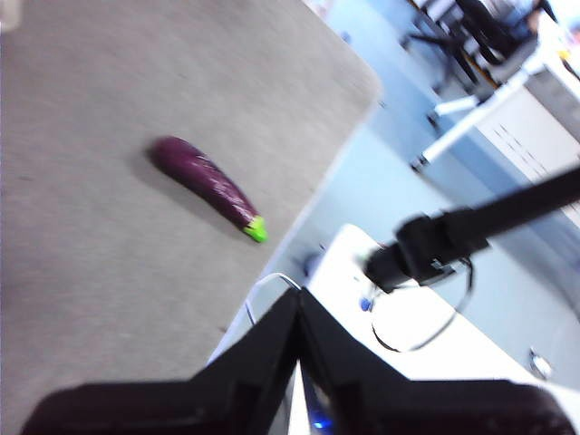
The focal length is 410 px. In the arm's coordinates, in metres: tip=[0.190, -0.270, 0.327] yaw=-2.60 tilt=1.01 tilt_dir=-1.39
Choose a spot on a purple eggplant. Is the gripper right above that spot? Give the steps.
Purple eggplant: pixel (205, 184)
Spot straight below the gripper: (121, 422)
Offset right in the image: about 0.035 m
Offset up in the image: about 0.251 m
Image right, in the arm's axes = (cos(yaw), sin(yaw)) = (cos(-2.60), sin(-2.60)) = (-0.857, -0.516)
Image up, in the arm's axes = (-sin(yaw), cos(yaw)) = (0.516, -0.857)
Move = offset right * image right + offset up * image up = 0.035 * (-0.857, -0.516) + 0.251 * (0.516, -0.857) = (0.100, -0.233) m
New position = tip + move = (0.190, -0.270) + (0.100, -0.233) = (0.290, -0.503) m
Distance to move = sqrt(0.100^2 + (-0.233)^2) = 0.254 m
Lined up (within 0.02 m)? 0.254 >= 0.02, so no
